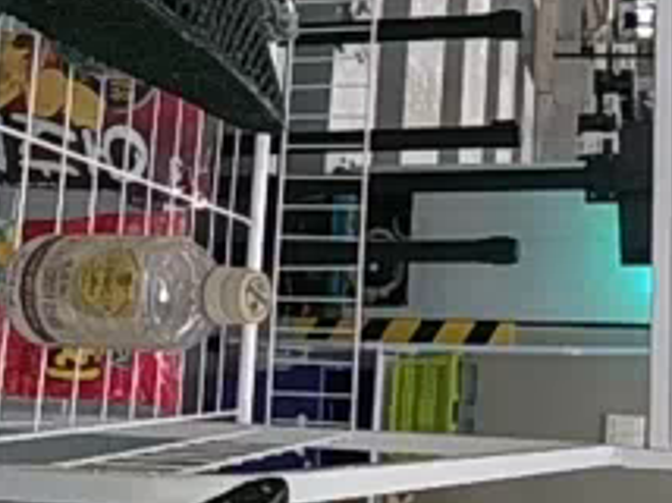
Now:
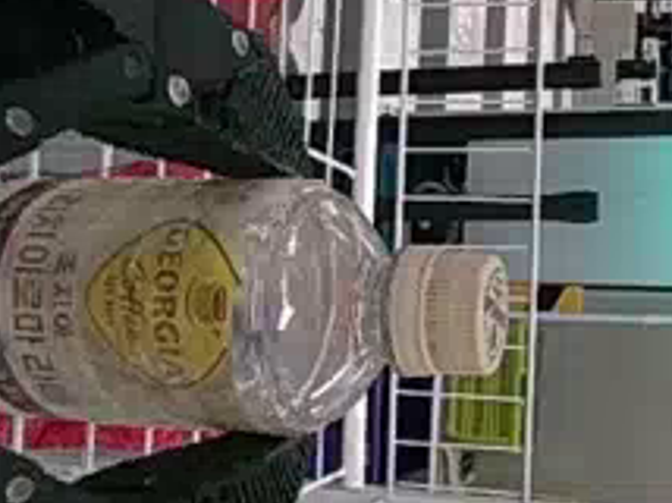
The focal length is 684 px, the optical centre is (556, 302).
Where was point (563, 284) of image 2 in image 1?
[498, 321]
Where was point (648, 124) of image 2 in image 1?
[549, 180]
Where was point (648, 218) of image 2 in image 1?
[575, 261]
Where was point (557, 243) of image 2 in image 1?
[493, 284]
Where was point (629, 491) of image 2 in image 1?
out of view
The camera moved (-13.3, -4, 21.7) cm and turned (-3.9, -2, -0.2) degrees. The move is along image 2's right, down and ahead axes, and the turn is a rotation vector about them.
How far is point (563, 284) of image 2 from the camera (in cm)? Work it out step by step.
Same point in image 1: (498, 321)
Lens distortion: small
Without the rotation = (498, 321) rotated by (3.9, 2, 0.2) degrees = (522, 274)
Shift in x = 522 - 563 = -41 px
Pixels from centre = 522 - 556 = -34 px
Depth = (focal length * move right - pixels from centre * move ahead) / shift = (684 * (-13.3) - (-34) * 21.7) / (-41) = (-9097.2 - (-737.8)) / (-41) = -8359.4 / (-41) = 203.9 cm
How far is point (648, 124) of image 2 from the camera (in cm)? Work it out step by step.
Same point in image 1: (549, 180)
Lens distortion: small
Without the rotation = (549, 180) rotated by (3.9, 2, 0.2) degrees = (573, 131)
Shift in x = 573 - 648 = -75 px
Pixels from centre = 573 - 556 = 17 px
Depth = (focal length * move right - pixels from centre * move ahead) / shift = (684 * (-13.3) - 17 * 21.7) / (-75) = (-9097.2 - 368.9) / (-75) = -9466.1 / (-75) = 126.2 cm
